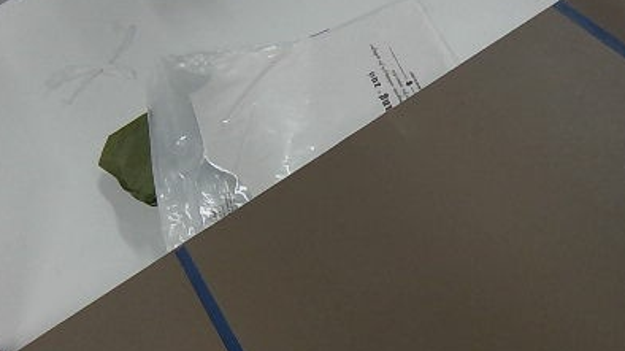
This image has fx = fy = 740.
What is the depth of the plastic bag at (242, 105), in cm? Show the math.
Physical size ≈ 35.6 cm
Edge pixels: (152, 164), (407, 0)
Size in pixels = √((407 − 152)² + (164 − 0)²) = 303 px
Distance from the camera = focal length × physical size ÷ size in pixels = 740 × 35.6 ÷ 303 = 86.9 cm
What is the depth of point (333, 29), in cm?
88.1
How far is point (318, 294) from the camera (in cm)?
55.9
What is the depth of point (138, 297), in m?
0.596
